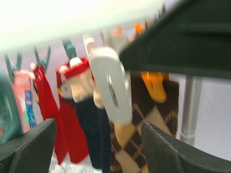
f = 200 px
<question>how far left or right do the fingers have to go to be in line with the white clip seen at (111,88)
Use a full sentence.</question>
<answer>Seen from the wrist camera, the white clip seen at (111,88) is offset from the fingertips by 0.9 centimetres to the right.</answer>
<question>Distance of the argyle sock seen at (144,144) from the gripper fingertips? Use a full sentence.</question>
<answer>Measured at the fingertips, my distance to the argyle sock seen at (144,144) is 3.6 centimetres.</answer>
